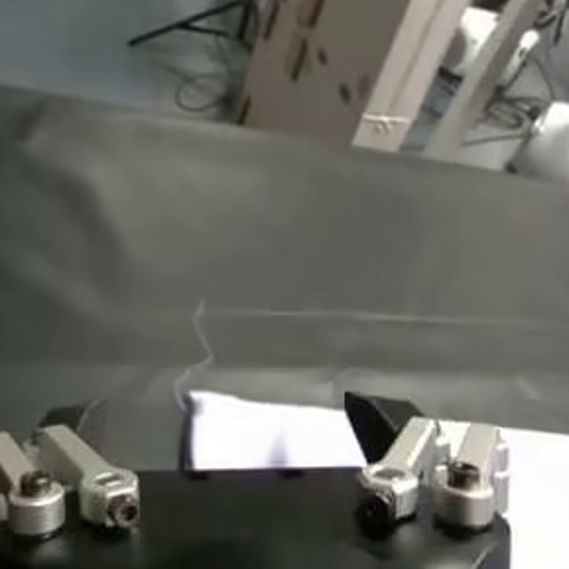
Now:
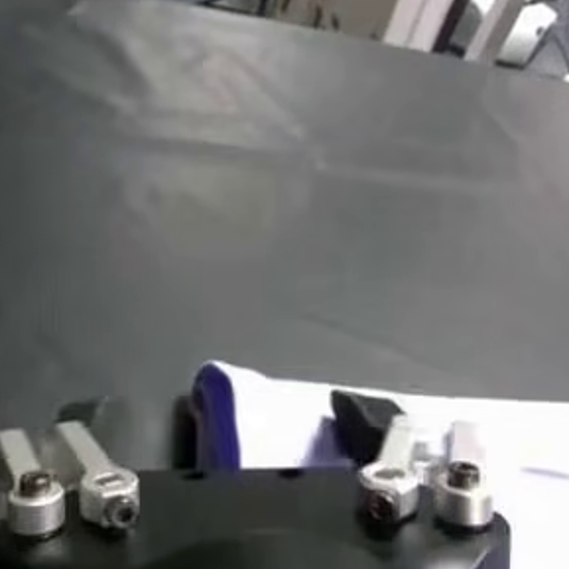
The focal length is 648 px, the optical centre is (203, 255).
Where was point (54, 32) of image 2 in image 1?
[3, 178]
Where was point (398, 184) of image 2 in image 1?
[456, 396]
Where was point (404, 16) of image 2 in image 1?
[399, 60]
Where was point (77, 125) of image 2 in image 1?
[30, 344]
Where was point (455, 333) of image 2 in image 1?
out of view
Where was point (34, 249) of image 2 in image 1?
out of view
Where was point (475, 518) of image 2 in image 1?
on the gripper
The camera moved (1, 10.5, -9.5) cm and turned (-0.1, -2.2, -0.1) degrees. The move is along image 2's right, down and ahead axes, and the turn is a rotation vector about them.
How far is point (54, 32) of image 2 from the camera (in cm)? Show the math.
In image 1: (3, 178)
Lens distortion: small
Corrected for the turn = (3, 178) rotated by (0.1, 2.2, 0.1) degrees = (30, 177)
Disparity in y = 177 - 32 = 145 px
Pixels from centre = 177 - 255 = -78 px
Depth = (focal length * move down - pixels from centre * move ahead) / disparity = (648 * 10.5 - (-78) * (-9.5)) / 145 = (6804 - 741) / 145 = 6063 / 145 = 41.8 cm
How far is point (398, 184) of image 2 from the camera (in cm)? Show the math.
In image 1: (456, 396)
Lens distortion: small
Corrected for the turn = (456, 396) rotated by (0.1, 2.2, 0.1) degrees = (485, 398)
Disparity in y = 398 - 184 = 214 px
Pixels from centre = 398 - 255 = 143 px
Depth = (focal length * move down - pixels from centre * move ahead) / disparity = (648 * 10.5 - 143 * (-9.5)) / 214 = (6804 - (-1358.5)) / 214 = 8162.5 / 214 = 38.1 cm
